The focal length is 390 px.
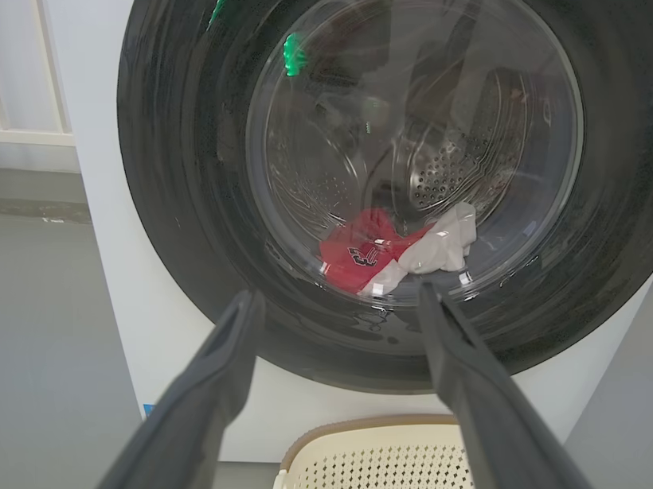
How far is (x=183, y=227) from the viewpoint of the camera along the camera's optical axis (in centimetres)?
33.3

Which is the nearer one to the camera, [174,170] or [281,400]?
[174,170]

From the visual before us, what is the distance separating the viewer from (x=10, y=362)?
68.3cm

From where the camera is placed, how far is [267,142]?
1.144 feet

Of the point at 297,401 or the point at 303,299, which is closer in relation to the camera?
the point at 303,299

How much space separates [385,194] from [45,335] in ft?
2.28

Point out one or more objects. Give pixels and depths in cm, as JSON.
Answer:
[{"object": "perforated drum", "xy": [441, 176], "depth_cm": 40.2}]

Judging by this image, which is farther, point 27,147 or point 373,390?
point 27,147

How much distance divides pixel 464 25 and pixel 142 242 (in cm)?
33.5

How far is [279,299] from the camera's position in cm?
37.2

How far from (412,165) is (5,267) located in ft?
3.14

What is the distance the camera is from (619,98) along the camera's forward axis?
0.886ft

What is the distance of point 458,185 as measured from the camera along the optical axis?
1.342 feet

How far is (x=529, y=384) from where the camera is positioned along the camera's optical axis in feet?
1.50

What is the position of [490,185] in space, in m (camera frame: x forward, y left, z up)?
(0.401, -0.172, 0.062)

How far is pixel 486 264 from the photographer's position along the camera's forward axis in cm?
39.7

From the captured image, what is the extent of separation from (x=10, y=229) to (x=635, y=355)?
151.6cm

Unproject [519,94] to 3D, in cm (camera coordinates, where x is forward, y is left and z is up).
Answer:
(32.8, -17.0, 13.3)
